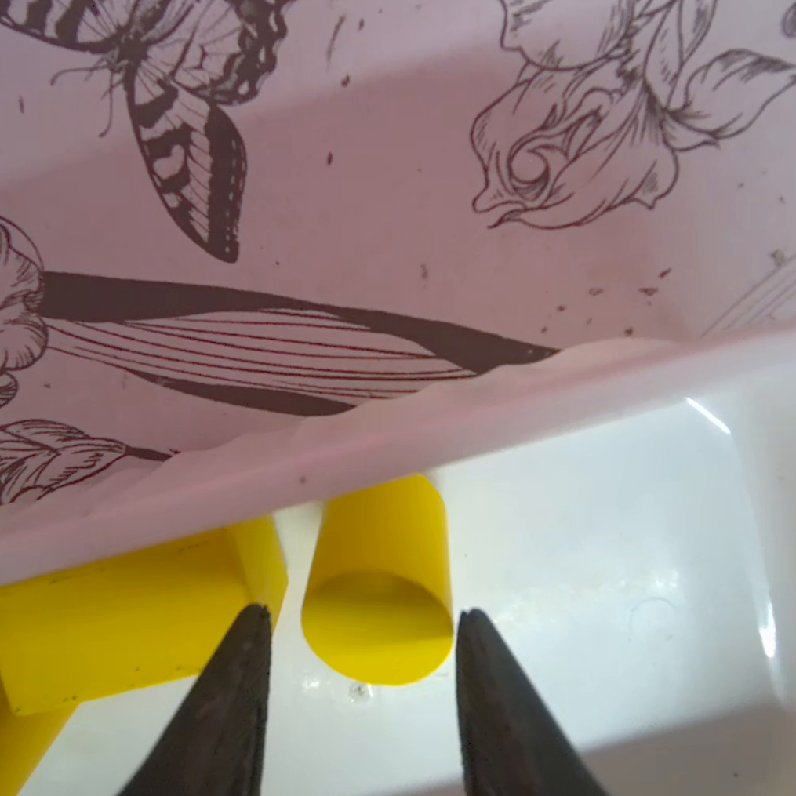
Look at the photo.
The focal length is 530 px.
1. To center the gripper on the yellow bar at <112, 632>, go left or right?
left
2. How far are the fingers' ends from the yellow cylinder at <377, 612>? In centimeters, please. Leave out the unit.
0.8
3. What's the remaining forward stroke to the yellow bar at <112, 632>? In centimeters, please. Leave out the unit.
1.0
